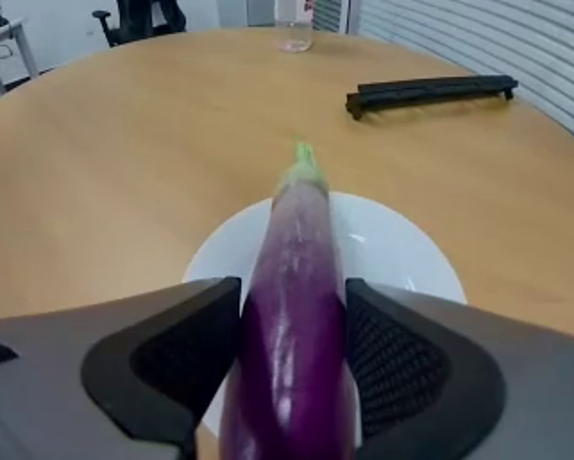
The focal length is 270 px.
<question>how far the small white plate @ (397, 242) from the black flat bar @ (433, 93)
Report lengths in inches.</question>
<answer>around 8.3 inches</answer>
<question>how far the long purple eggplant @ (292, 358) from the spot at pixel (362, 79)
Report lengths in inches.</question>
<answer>around 14.4 inches</answer>
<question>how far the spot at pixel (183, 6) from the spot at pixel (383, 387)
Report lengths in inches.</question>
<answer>around 123.3 inches</answer>
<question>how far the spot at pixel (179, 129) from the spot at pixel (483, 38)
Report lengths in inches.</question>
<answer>around 20.4 inches</answer>
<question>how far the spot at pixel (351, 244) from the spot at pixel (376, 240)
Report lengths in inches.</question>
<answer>around 0.7 inches</answer>
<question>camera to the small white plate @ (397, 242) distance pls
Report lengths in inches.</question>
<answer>around 6.9 inches</answer>
